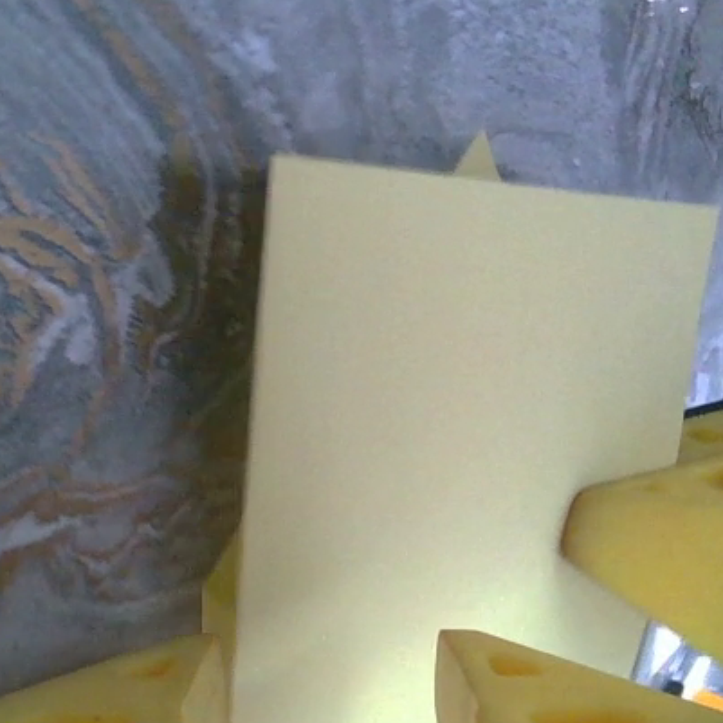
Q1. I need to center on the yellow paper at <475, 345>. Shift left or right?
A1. right

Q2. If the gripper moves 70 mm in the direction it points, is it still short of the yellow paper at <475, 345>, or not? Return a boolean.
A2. false

